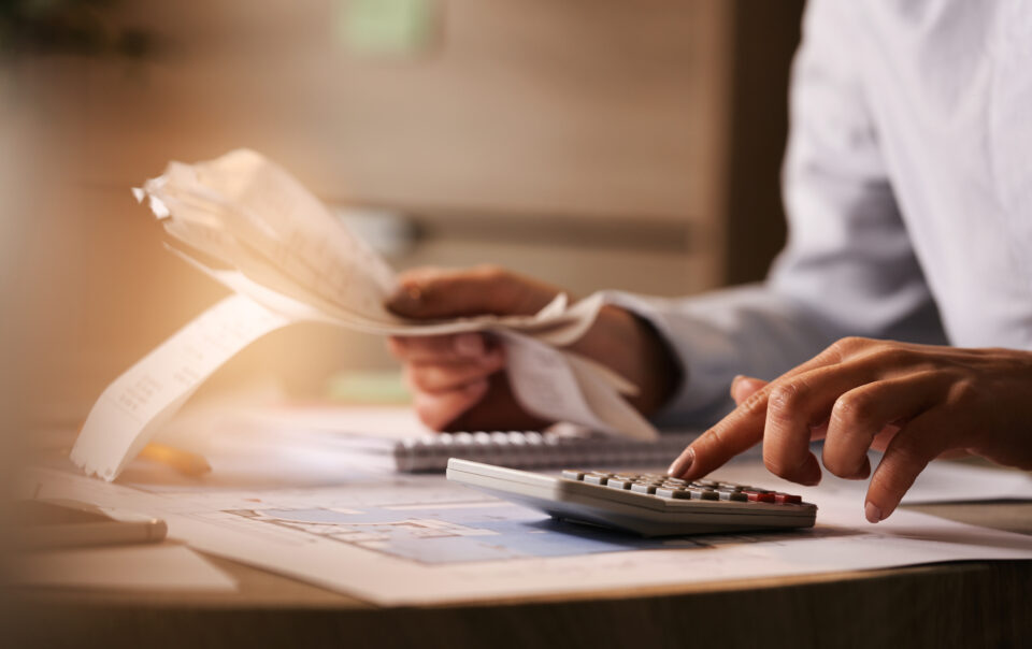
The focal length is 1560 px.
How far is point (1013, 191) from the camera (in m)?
0.879
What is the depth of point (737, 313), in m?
1.083
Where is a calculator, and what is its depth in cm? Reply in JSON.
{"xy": [641, 500], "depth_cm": 60.5}
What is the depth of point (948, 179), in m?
0.934
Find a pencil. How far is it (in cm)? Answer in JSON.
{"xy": [176, 459], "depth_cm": 76.6}
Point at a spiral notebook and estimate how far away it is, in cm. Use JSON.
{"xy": [434, 448], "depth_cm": 81.4}
